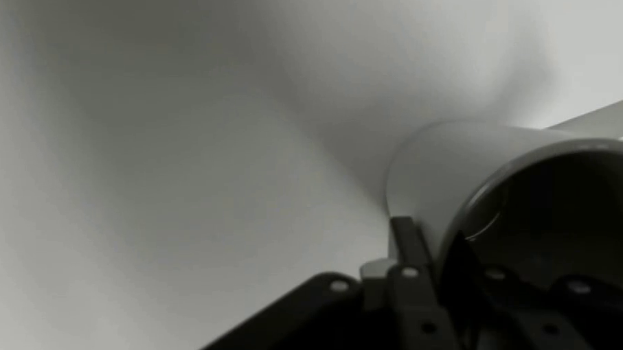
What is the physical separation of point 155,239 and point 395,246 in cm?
17.5

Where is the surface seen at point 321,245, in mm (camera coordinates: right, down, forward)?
(6, 39, 274)

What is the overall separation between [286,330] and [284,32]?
0.598 ft

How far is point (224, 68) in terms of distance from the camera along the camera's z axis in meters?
0.260

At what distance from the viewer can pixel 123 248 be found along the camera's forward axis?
286 mm

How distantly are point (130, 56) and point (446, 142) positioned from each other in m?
0.167

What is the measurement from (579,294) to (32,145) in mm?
272

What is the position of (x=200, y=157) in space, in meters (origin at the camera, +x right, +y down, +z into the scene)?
(-0.059, -0.009, 0.271)

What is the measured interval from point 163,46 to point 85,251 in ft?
0.405

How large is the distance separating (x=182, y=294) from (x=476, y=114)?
0.189 metres

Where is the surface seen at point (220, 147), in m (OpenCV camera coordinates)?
(-0.047, -0.014, 0.269)

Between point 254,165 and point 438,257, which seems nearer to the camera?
point 438,257

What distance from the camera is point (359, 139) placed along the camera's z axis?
260mm

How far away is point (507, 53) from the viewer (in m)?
0.245

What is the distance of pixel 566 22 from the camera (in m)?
0.239

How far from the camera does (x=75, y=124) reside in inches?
10.79

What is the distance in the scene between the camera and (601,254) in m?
0.182

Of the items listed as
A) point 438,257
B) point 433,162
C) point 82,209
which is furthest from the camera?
point 82,209

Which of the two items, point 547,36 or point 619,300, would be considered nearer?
point 619,300

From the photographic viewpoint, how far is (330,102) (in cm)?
25.8

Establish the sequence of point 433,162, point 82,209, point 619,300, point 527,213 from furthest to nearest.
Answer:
point 82,209, point 527,213, point 433,162, point 619,300

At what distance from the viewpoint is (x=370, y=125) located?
0.847 ft
